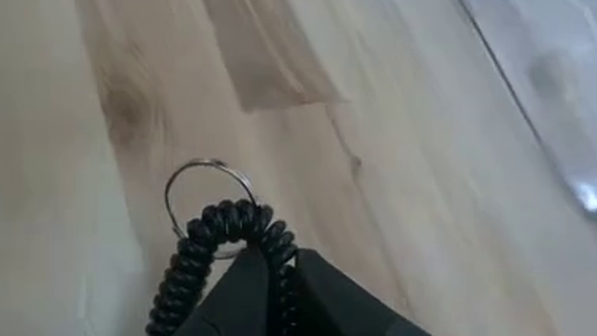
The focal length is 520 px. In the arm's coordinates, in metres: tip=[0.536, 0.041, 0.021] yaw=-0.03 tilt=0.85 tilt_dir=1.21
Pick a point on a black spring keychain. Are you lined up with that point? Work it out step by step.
Black spring keychain: pixel (204, 249)
Going straight down, the gripper lands at: (226, 299)
Error right in the picture ≈ -0.015 m
Error up in the picture ≈ 0.005 m
Picture right, in the arm's axes = (cos(yaw), sin(yaw)) = (cos(-0.03), sin(-0.03)) = (1.000, -0.030)
Picture up, in the arm's axes = (-sin(yaw), cos(yaw)) = (0.030, 1.000)
Move = error right × picture right + error up × picture up = -0.015 × (1.000, -0.030) + 0.005 × (0.030, 1.000) = (-0.015, 0.005) m
Goal = tip + move = (0.536, 0.041) + (-0.015, 0.005) = (0.521, 0.046) m
Distance to move = √((-0.015)² + 0.005²) = 0.016 m
Lined up (within 0.02 m)? 0.016 < 0.02, so yes
